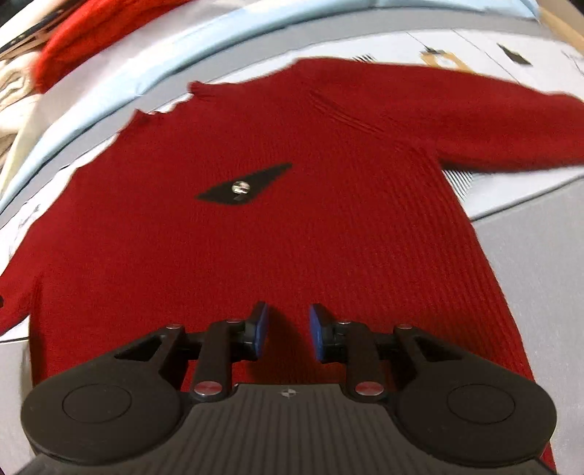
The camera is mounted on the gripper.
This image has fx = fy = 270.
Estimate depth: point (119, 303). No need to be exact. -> 209 millimeters
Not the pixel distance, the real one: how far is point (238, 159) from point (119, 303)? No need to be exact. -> 172 millimeters
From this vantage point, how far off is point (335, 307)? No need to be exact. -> 166 millimeters
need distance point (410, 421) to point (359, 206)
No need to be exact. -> 160 millimeters
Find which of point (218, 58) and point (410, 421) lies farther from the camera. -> Point (218, 58)
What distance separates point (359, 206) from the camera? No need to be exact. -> 188 millimeters
